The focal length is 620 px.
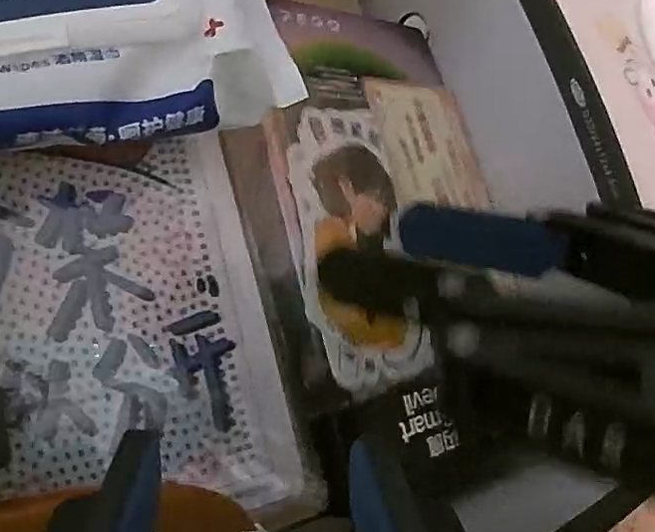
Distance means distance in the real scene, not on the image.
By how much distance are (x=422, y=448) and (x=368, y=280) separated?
0.062 metres

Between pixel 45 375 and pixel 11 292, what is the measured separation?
22mm

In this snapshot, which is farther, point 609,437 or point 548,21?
point 548,21

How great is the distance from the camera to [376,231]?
0.204 meters

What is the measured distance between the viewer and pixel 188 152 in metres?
0.174

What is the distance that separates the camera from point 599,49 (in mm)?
327

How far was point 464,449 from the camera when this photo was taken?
0.200m

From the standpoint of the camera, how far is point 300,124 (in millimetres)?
198

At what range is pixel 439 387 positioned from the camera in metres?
0.201

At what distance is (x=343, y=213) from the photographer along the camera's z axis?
198 millimetres

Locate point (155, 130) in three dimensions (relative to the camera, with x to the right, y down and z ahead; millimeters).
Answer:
(-42, -34, 143)

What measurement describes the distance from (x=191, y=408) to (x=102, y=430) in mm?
25

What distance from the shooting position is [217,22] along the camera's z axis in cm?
15.0

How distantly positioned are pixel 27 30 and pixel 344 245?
114 mm

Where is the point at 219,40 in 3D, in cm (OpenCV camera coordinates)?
(-2.7, -5.9, 15.0)

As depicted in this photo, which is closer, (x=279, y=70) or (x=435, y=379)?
(x=279, y=70)

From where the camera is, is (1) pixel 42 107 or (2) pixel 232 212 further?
(2) pixel 232 212

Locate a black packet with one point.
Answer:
(429, 431)
